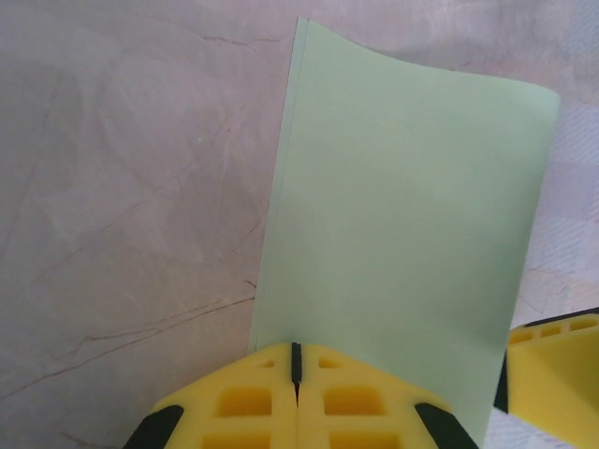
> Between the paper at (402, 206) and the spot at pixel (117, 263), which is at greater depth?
It would be the paper at (402, 206).
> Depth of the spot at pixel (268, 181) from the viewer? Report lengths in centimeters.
I'd estimate 8.0 centimeters.
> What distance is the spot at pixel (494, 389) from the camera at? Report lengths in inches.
6.5 inches or so.
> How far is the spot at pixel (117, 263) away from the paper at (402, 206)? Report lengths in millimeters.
Around 79 millimeters, point to point.
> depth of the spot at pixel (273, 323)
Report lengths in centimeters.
Roughly 8.9 centimeters from the viewpoint.
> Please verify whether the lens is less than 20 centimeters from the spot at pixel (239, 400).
yep
